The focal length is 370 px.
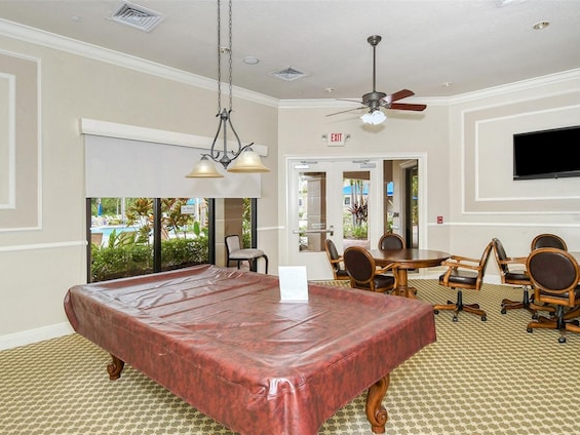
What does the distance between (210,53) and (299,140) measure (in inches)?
92.5

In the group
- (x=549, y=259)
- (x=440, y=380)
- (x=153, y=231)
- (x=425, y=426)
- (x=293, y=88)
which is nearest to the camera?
(x=425, y=426)

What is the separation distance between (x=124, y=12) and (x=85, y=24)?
510 mm

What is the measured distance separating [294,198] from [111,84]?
3302 mm

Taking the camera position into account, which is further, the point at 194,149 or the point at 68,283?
the point at 194,149

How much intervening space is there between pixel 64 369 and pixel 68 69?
3037mm

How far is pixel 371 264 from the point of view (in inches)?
162

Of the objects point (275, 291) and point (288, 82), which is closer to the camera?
point (275, 291)

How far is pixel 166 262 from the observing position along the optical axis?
5.00 metres

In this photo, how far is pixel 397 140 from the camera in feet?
20.9

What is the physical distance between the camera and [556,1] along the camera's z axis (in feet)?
11.2

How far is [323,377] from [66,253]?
3.64 metres

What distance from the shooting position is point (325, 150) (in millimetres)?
6383

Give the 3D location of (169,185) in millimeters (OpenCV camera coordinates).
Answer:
(-1564, -421, 4831)

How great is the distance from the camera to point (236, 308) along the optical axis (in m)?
2.21

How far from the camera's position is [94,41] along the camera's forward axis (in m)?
3.99

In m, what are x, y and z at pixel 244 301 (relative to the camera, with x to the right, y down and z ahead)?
(-0.29, 0.53, 2.38)

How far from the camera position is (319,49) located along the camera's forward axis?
4.34 m

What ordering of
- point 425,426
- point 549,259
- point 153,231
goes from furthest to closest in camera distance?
point 153,231 → point 549,259 → point 425,426

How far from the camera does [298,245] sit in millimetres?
6521

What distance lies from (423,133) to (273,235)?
3.06m

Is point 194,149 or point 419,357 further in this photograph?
point 194,149

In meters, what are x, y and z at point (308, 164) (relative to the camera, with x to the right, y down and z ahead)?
(0.32, -0.92, 6.49)
